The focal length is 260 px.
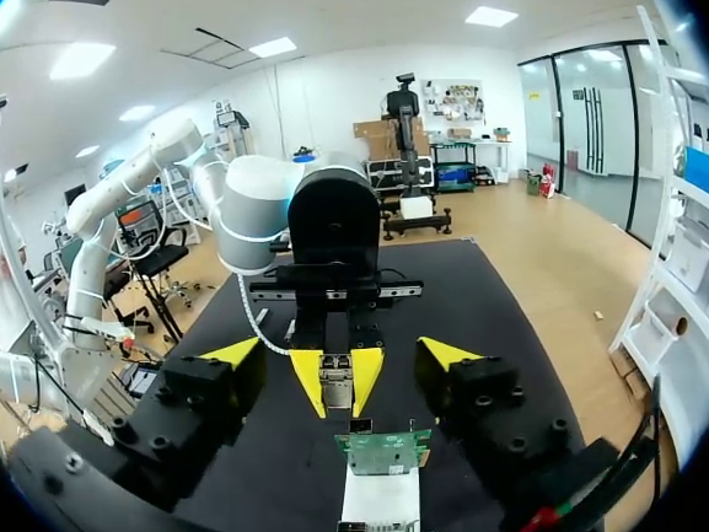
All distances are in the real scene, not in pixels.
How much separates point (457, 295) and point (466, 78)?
4.106 meters

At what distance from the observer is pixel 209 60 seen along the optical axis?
95.81 inches

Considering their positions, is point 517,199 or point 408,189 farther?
point 517,199

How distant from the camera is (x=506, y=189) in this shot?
3.322m

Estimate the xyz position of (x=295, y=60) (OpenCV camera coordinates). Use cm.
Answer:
(-86.6, -301.8, 287.2)

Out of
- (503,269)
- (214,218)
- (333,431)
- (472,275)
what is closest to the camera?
(333,431)

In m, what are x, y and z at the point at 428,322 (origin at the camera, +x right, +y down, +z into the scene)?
(0.129, 0.100, 0.435)

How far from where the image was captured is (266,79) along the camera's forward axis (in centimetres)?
301.9

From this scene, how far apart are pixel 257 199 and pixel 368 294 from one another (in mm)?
199

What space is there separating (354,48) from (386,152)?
69.85 inches

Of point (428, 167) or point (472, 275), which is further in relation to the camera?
point (428, 167)

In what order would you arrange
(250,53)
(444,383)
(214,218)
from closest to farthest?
1. (444,383)
2. (214,218)
3. (250,53)

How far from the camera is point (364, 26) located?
7.496ft

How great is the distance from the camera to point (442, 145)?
320.0 cm

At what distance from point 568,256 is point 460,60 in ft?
10.677

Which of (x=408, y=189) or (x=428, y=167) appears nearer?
(x=408, y=189)

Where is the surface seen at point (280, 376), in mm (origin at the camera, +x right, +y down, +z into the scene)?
(-114, 175, 369)

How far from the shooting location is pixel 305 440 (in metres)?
0.271

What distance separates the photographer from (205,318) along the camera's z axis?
1.665 feet

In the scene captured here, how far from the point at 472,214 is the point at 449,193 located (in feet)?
2.712

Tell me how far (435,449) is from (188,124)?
0.755 meters

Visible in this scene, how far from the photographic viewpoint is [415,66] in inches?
114.42

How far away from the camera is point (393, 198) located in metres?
3.026
